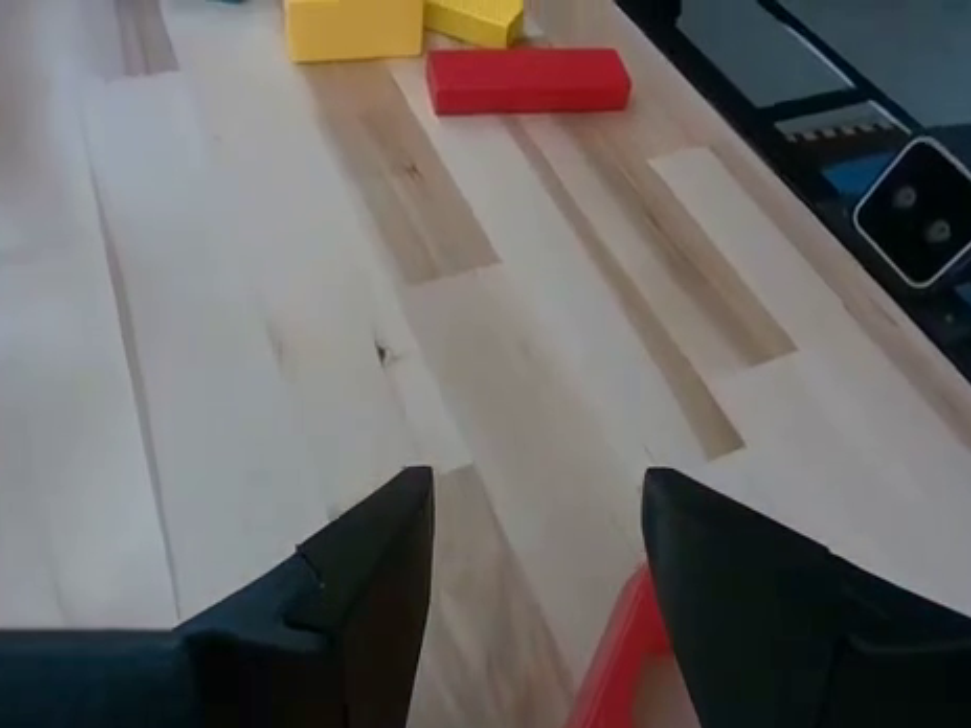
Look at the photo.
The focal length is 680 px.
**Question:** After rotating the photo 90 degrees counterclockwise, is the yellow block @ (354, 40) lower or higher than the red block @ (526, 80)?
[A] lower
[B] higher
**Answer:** [A]

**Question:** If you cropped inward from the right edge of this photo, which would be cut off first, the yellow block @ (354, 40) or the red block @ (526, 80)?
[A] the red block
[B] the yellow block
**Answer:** [A]

